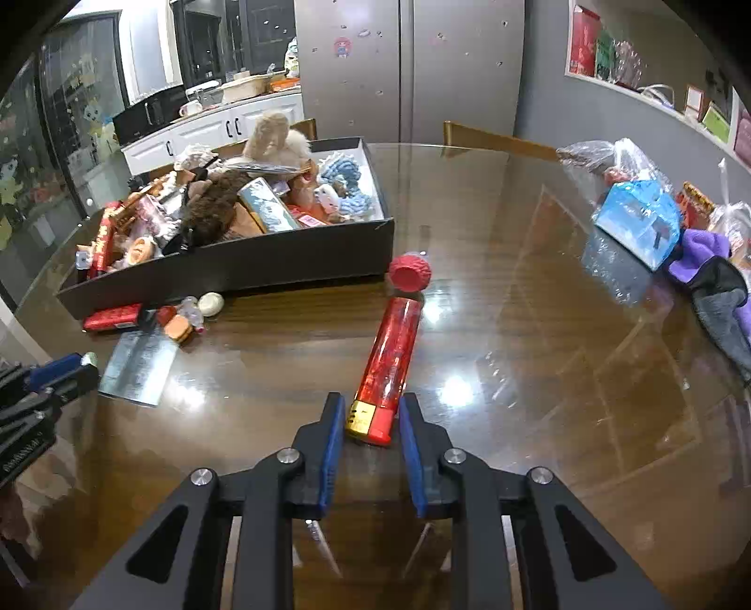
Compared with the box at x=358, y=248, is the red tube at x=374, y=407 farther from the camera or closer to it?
closer
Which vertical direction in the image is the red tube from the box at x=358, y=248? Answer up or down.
down
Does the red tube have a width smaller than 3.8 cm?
yes
